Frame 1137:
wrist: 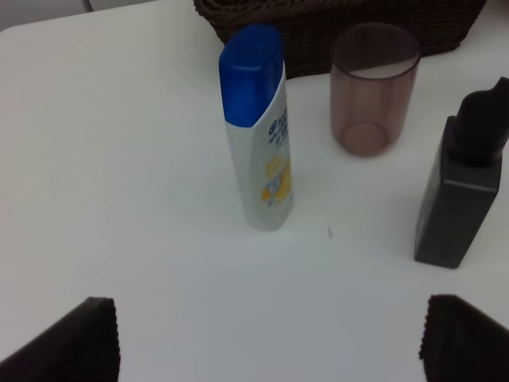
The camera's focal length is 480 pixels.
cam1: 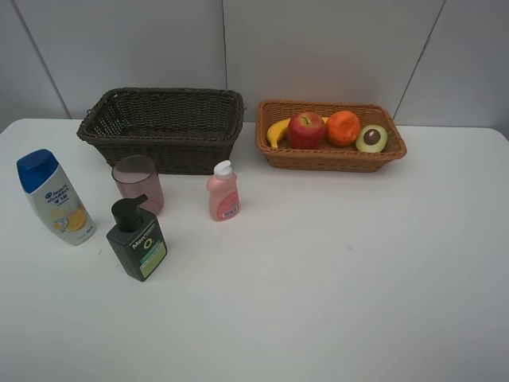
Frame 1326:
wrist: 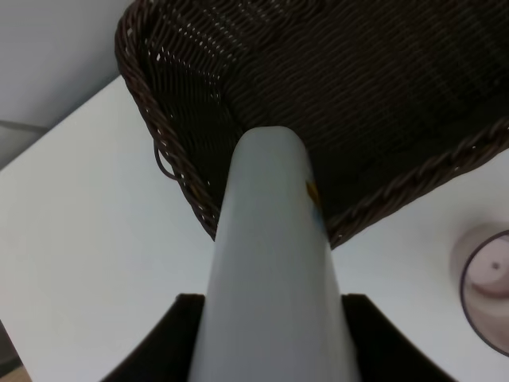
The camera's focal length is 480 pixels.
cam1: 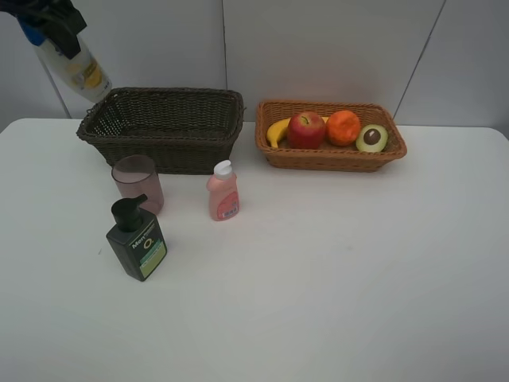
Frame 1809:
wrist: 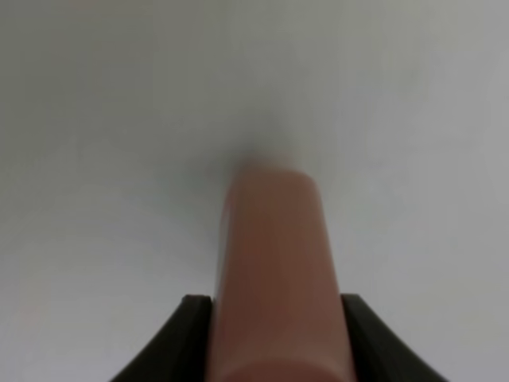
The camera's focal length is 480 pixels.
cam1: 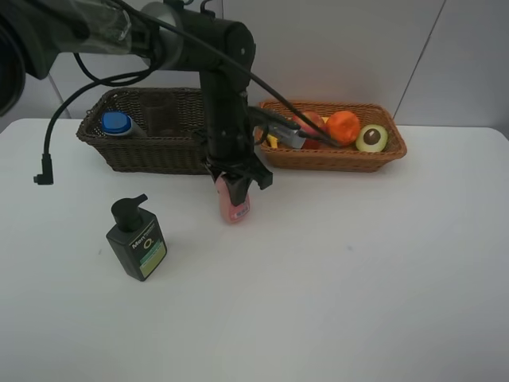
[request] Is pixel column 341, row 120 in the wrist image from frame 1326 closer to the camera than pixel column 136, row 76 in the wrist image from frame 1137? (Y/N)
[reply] Y
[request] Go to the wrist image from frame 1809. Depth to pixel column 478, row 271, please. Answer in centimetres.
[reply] ~18.4 cm
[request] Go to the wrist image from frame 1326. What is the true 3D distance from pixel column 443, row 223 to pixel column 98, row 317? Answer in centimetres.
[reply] ~30.3 cm
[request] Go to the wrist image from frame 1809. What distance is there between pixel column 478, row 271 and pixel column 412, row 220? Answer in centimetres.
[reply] ~3.6 cm
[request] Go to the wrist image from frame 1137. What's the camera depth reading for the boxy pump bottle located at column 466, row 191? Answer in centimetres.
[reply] ~29.5 cm
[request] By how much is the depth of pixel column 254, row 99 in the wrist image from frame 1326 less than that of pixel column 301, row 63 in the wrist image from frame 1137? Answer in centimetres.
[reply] 11.0 cm
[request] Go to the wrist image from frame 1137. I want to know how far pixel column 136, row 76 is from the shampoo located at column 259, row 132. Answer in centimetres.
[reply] ~27.9 cm
